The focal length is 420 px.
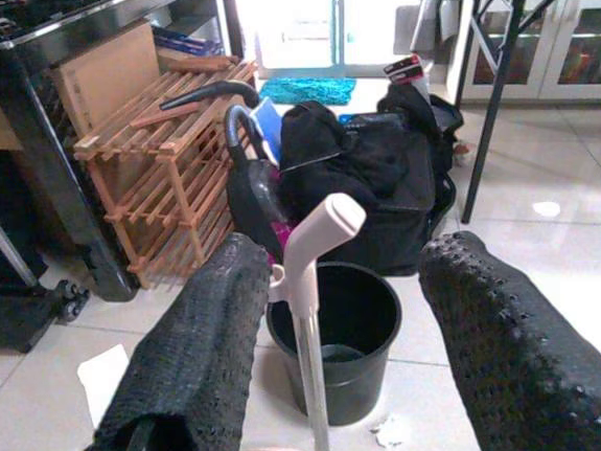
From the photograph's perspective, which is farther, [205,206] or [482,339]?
[205,206]

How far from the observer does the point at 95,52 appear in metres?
1.034

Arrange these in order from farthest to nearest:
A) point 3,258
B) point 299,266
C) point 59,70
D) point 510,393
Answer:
point 3,258 > point 59,70 > point 299,266 > point 510,393

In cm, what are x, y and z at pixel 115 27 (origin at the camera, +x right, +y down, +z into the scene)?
(-46.6, -49.8, 106.9)

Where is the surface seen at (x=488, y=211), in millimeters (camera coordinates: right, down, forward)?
(611, -44, 1356)

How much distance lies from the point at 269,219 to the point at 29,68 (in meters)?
0.606

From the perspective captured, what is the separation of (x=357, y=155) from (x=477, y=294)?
105.1 cm

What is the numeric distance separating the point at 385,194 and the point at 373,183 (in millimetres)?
41

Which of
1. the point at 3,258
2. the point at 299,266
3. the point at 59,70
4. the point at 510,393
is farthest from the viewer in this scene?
the point at 3,258

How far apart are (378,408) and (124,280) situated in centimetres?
73.5

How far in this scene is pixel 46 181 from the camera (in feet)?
3.168

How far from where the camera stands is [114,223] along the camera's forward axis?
1.063m

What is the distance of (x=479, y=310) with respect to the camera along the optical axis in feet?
0.250

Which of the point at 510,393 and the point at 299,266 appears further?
the point at 299,266

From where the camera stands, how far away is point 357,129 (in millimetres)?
1369

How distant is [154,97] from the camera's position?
1148 millimetres

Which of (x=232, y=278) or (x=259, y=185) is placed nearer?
(x=232, y=278)

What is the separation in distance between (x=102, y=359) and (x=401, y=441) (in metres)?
0.724

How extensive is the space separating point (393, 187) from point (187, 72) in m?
0.713

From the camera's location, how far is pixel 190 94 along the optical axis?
3.409 feet

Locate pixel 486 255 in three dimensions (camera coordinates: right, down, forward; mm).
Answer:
(38, 6, 84)

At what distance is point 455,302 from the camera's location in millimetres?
84

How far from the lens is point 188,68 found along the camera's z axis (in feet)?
4.178
